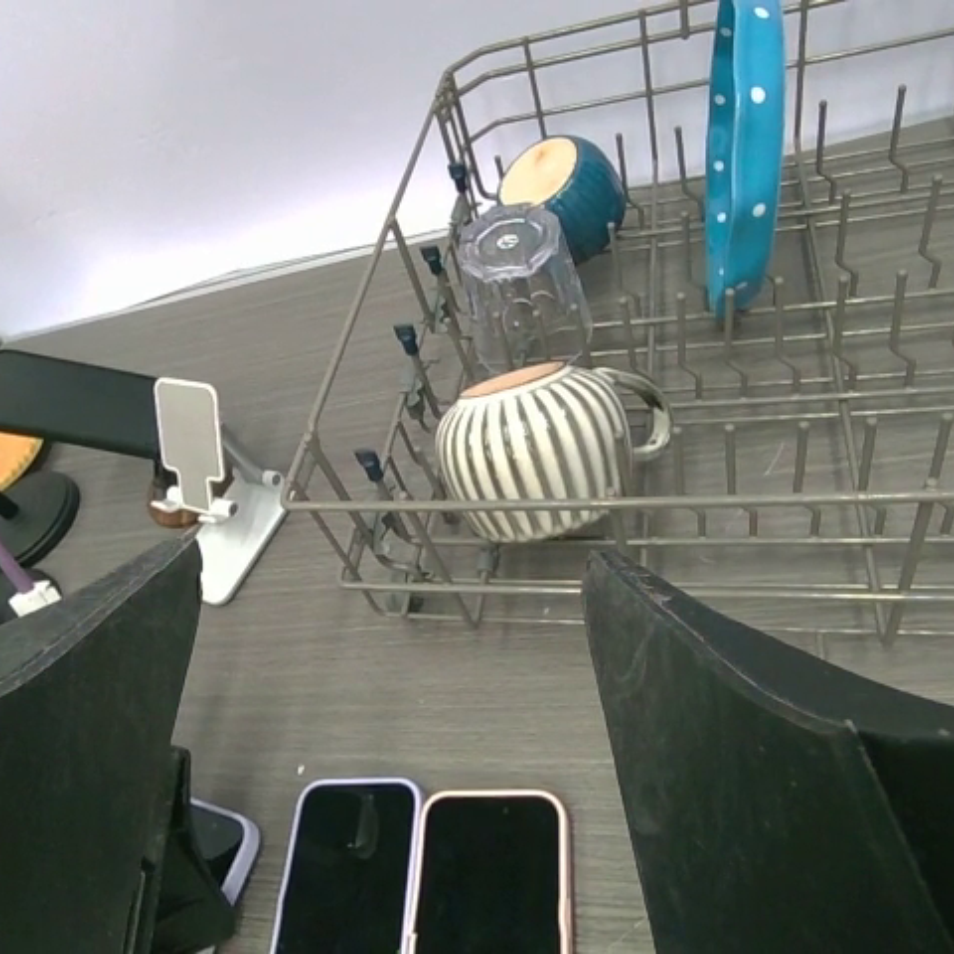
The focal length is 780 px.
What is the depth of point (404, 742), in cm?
44.3
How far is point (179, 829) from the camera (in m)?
0.36
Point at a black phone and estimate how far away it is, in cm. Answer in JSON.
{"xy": [348, 873], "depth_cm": 39.6}
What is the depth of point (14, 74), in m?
0.73
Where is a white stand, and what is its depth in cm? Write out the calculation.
Pixel: (237, 521)
Endpoints: (158, 380), (255, 562)
Apparent size = √((255 − 158)² + (562 − 380)²) = 206 px
True size ≈ 14.7 cm
Distance = focal length × true size / apparent size = 780 × 14.7 / 206 = 55.7 cm
